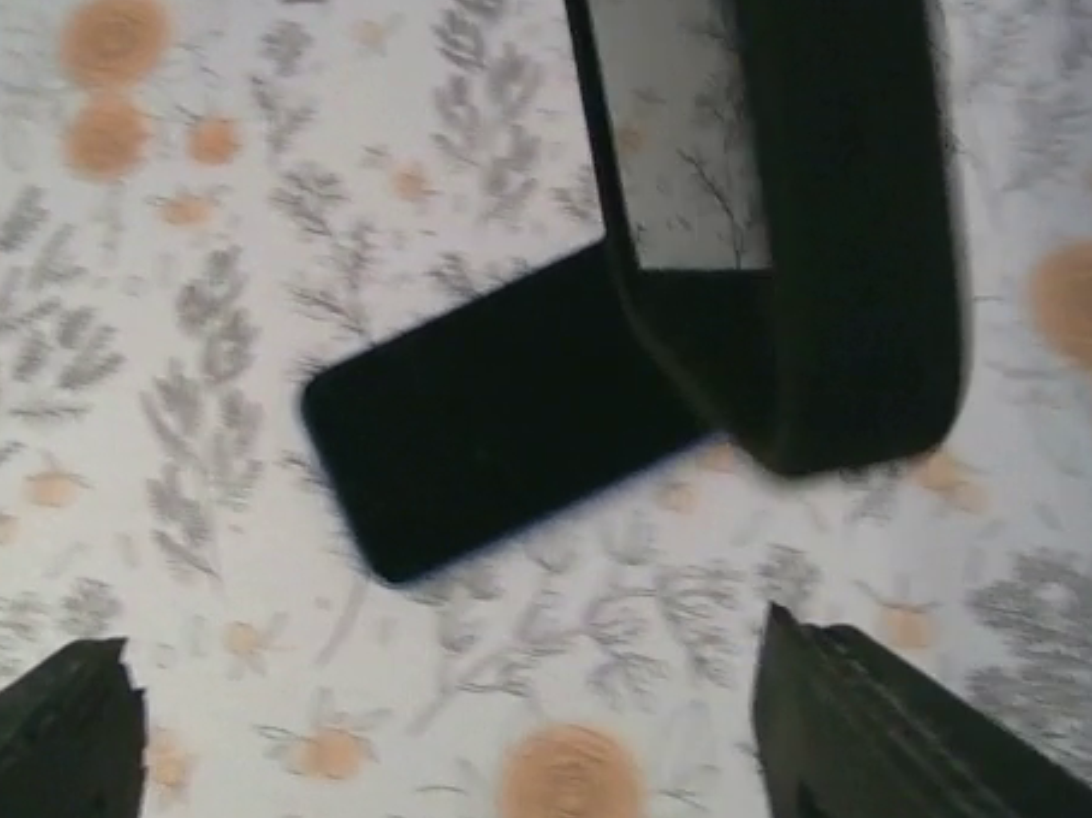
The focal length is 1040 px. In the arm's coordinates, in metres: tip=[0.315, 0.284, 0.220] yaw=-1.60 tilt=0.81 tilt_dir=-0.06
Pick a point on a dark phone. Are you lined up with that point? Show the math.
Dark phone: at (511, 402)
Spot straight below the gripper: (462, 714)
Offset right in the image ≈ 0.015 m
Offset up in the image ≈ 0.088 m
Image right, in the arm's axes = (cos(yaw), sin(yaw)) = (cos(-1.60), sin(-1.60)) = (-0.029, -1.000)
Image up, in the arm's axes = (-sin(yaw), cos(yaw)) = (1.000, -0.029)
Move = offset right × image right + offset up × image up = 0.015 × (-0.029, -1.000) + 0.088 × (1.000, -0.029) = (0.088, -0.018) m
New position = tip + move = (0.315, 0.284) + (0.088, -0.018) = (0.403, 0.266) m
Length of the move = √(0.088² + (-0.018)²) = 0.090 m
Lined up (within 0.02 m)? 0.090 ≥ 0.02, so no
